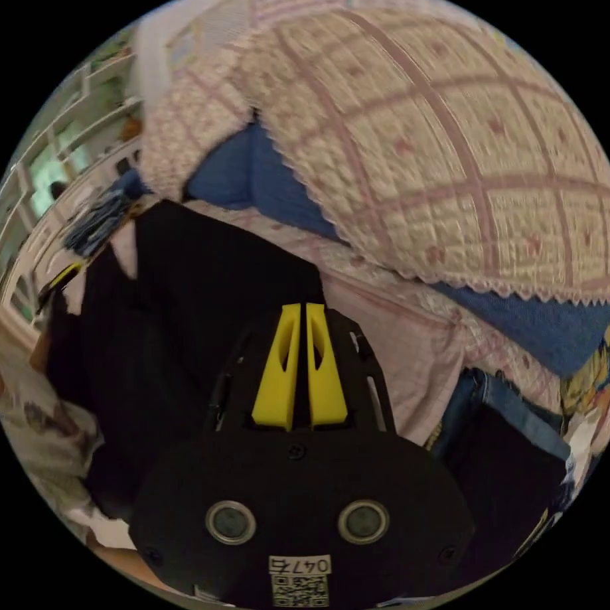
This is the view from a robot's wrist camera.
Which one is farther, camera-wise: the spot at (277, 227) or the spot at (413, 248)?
the spot at (277, 227)
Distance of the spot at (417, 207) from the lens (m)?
approximately 0.203 m
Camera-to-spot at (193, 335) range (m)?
approximately 0.277 m
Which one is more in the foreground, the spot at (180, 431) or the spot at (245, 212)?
the spot at (180, 431)
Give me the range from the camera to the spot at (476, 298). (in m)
approximately 0.213 m
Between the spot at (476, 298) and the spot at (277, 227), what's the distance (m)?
approximately 0.438 m
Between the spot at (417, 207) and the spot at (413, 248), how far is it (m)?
approximately 0.061 m
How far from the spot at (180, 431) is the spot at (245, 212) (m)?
approximately 0.538 m
